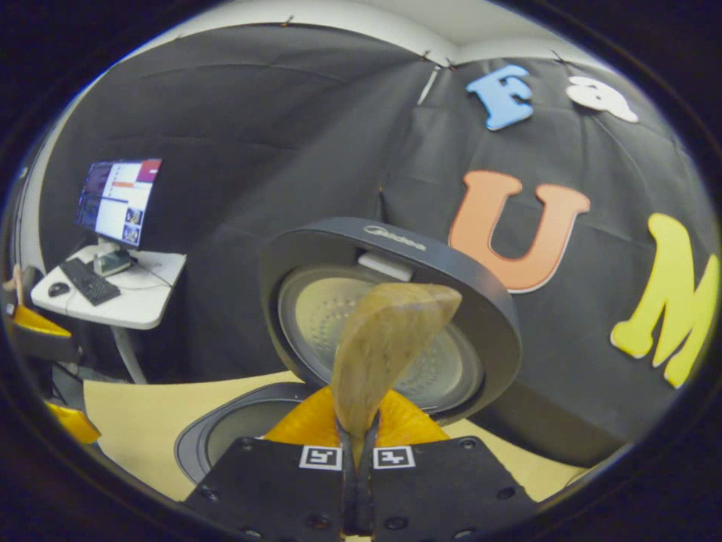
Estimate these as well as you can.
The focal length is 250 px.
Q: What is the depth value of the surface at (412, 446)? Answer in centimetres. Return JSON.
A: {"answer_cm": 6}
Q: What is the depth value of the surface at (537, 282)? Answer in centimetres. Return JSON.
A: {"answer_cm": 40}
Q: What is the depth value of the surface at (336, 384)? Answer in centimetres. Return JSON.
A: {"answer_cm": 8}
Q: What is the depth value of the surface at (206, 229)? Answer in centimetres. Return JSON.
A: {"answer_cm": 83}
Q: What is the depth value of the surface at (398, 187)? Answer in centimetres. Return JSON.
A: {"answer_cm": 70}
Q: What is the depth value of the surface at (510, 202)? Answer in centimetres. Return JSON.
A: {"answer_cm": 48}
